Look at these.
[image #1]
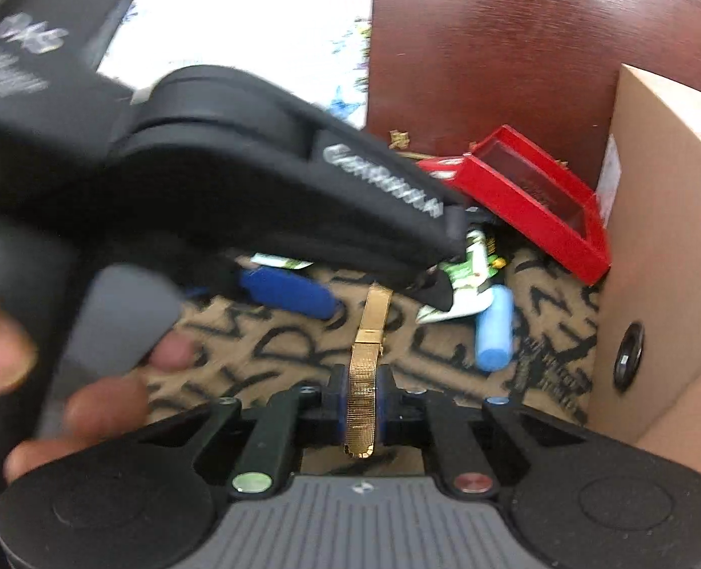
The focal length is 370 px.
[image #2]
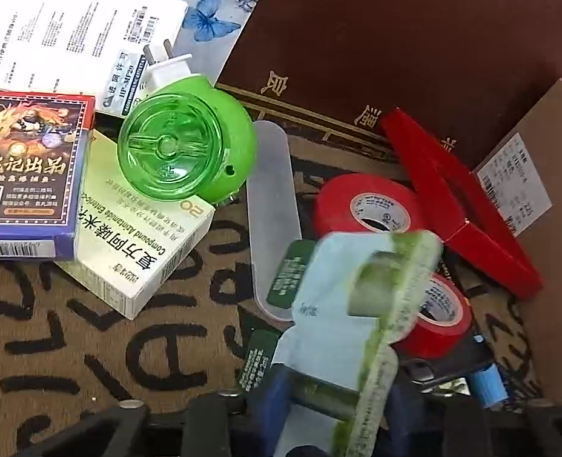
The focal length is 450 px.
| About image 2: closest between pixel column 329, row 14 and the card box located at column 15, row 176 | the card box located at column 15, row 176 |
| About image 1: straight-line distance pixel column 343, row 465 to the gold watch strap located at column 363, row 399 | 4.5cm |
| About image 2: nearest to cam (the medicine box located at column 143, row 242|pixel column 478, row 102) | the medicine box located at column 143, row 242 |
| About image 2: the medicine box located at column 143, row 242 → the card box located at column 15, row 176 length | 6.3cm |
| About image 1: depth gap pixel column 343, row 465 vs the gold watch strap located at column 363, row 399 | 2.4cm |
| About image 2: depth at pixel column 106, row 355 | 16.8cm |
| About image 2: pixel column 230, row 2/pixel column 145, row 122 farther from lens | pixel column 230, row 2 |
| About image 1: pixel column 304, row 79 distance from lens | 30.4cm |
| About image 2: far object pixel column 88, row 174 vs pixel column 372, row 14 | pixel column 372, row 14 |
